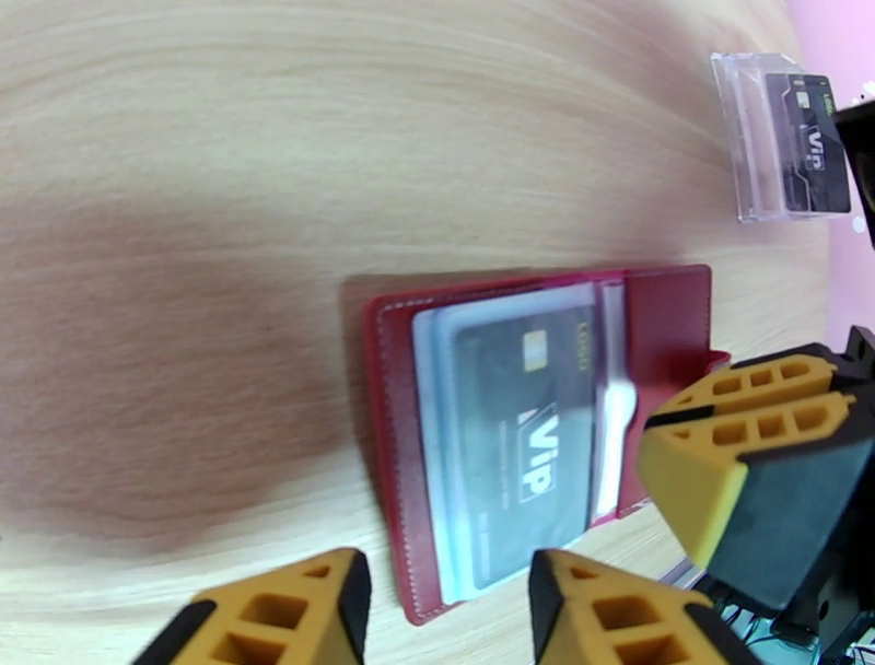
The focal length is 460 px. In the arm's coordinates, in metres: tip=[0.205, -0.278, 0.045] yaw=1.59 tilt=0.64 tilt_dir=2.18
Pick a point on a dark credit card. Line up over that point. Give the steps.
Dark credit card: pixel (524, 370)
Where the gripper would land: (388, 510)
Error right in the picture ≈ 0.041 m
Error up in the picture ≈ 0.034 m
Picture right, in the arm's axes = (cos(yaw), sin(yaw)) = (cos(1.59), sin(1.59)) = (-0.019, 1.000)
Picture up, in the arm's axes = (-sin(yaw), cos(yaw)) = (-1.000, -0.019)
Move = error right × picture right + error up × picture up = 0.041 × (-0.019, 1.000) + 0.034 × (-1.000, -0.019) = (-0.035, 0.040) m
New position = tip + move = (0.205, -0.278) + (-0.035, 0.040) = (0.170, -0.238) m
Distance to move = √((-0.035)² + 0.040²) = 0.053 m
Lined up already (within 0.02 m)? 0.053 ≥ 0.02, so no
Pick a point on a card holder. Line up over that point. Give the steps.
Card holder: pixel (663, 301)
Where the gripper would land: (388, 510)
Error right in the picture ≈ 0.107 m
Error up in the picture ≈ 0.054 m
Picture right, in the arm's axes = (cos(yaw), sin(yaw)) = (cos(1.59), sin(1.59)) = (-0.019, 1.000)
Picture up, in the arm's axes = (-sin(yaw), cos(yaw)) = (-1.000, -0.019)
Move = error right × picture right + error up × picture up = 0.107 × (-0.019, 1.000) + 0.054 × (-1.000, -0.019) = (-0.056, 0.106) m
New position = tip + move = (0.205, -0.278) + (-0.056, 0.106) = (0.149, -0.172) m
Distance to move = √((-0.056)² + 0.106²) = 0.120 m
Lined up already (within 0.02 m)? 0.120 ≥ 0.02, so no
